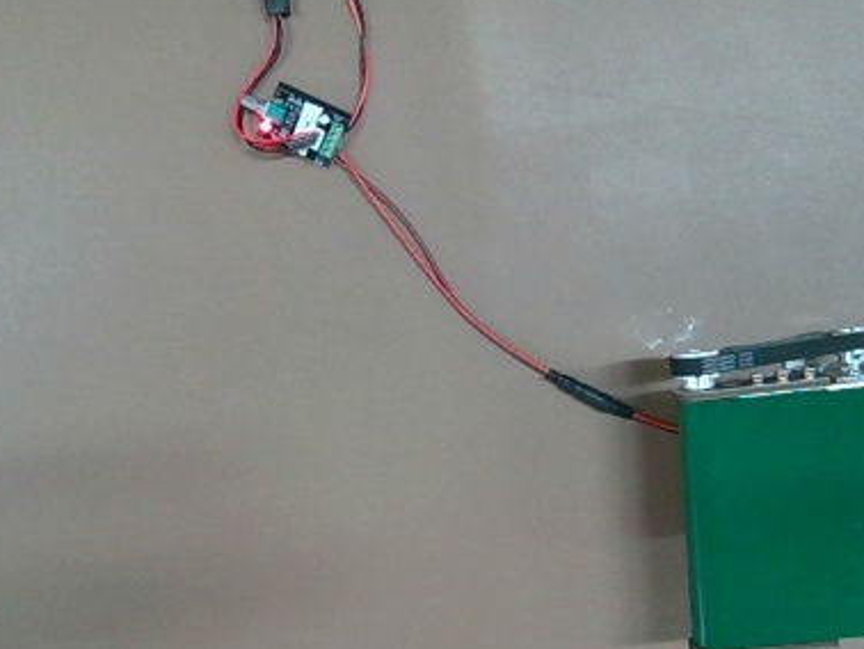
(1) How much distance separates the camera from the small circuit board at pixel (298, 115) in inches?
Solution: approx. 21.1 in
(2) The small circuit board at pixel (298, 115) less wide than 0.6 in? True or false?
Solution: false
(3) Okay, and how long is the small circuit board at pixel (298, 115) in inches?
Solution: approx. 2.0 in
